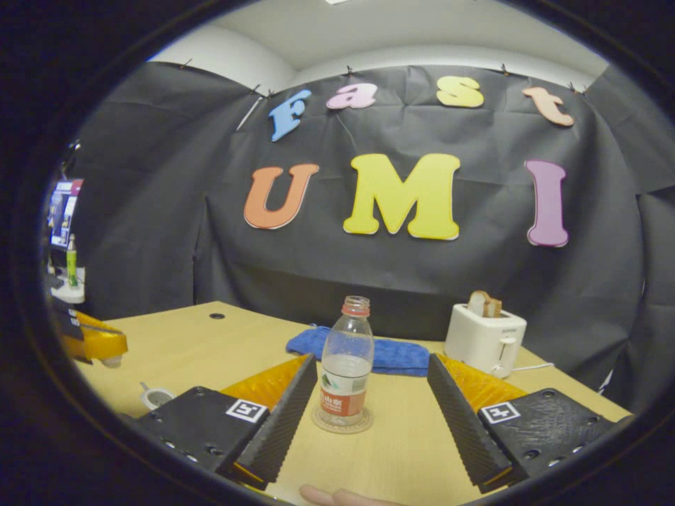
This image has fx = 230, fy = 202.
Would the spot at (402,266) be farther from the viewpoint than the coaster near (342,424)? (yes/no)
Yes
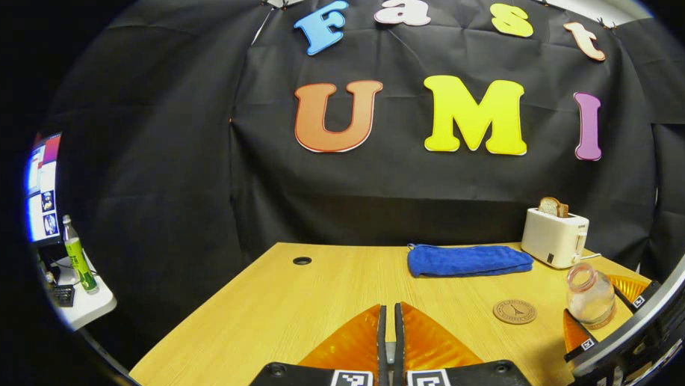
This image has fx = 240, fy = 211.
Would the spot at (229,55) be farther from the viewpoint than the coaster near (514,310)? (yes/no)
Yes
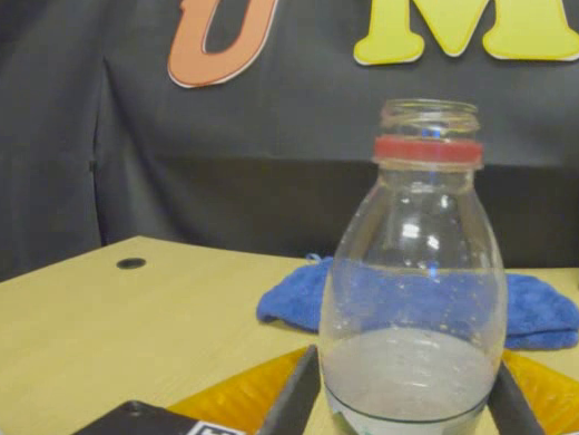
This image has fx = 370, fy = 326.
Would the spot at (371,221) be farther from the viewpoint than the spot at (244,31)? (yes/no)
No
